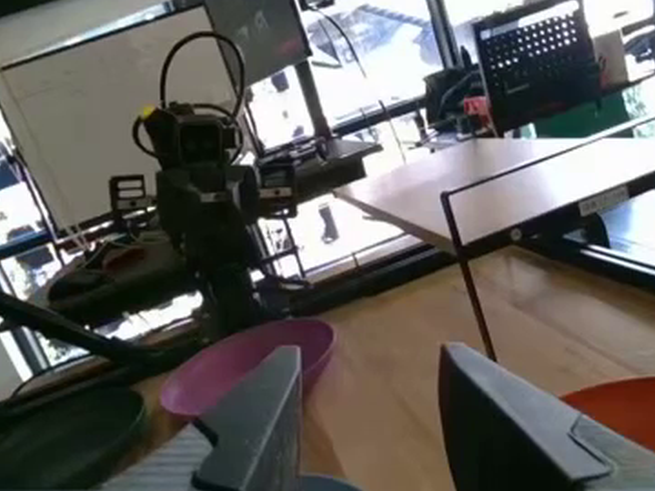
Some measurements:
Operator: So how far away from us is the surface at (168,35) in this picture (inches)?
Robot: It's about 120.5in away.
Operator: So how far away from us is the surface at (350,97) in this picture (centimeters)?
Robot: Estimated at 353.6cm.
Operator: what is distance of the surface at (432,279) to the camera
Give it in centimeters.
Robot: Roughly 75.8cm from the viewpoint.
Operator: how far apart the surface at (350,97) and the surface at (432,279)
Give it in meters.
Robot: Roughly 2.925m.
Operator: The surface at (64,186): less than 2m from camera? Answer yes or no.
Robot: no
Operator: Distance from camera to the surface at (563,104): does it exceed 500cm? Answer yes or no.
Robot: no
